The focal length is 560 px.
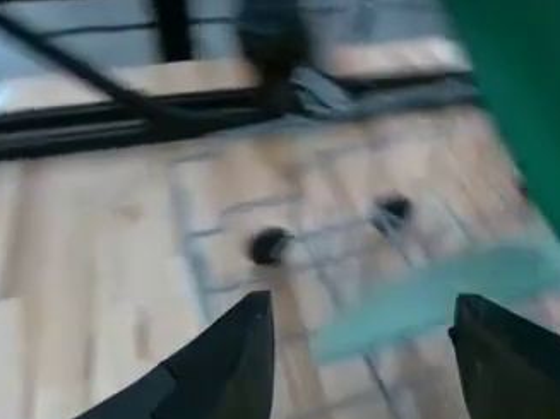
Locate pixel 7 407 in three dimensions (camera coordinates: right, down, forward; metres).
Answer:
(-0.207, 0.152, 0.432)

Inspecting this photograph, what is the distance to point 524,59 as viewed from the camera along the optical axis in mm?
229

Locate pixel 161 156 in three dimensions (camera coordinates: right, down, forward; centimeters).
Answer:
(-13.7, -6.2, 66.6)

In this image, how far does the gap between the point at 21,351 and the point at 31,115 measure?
0.33 m

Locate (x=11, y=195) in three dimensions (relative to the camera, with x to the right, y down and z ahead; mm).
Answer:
(-287, -14, 614)

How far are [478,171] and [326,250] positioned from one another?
0.734ft

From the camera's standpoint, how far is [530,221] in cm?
57.5

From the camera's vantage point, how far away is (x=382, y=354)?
1.506 feet

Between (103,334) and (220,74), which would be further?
(220,74)

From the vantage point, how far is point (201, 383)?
0.07 meters

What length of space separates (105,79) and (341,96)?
0.945 feet

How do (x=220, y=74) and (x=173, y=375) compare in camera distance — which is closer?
(x=173, y=375)

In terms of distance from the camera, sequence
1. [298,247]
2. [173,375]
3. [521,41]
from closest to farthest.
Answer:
1. [173,375]
2. [521,41]
3. [298,247]

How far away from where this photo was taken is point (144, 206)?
59.9 cm

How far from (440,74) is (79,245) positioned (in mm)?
528

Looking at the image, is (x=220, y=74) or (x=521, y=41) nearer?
(x=521, y=41)

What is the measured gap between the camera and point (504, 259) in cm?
25.2

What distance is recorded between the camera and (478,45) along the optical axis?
263 mm

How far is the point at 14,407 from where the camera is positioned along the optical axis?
43.1 cm

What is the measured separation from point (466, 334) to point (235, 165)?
56.7 centimetres

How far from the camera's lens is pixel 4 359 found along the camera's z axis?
1.517 ft

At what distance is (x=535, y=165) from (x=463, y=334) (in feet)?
0.55

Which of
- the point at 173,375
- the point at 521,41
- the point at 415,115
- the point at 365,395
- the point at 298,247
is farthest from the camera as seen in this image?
the point at 415,115
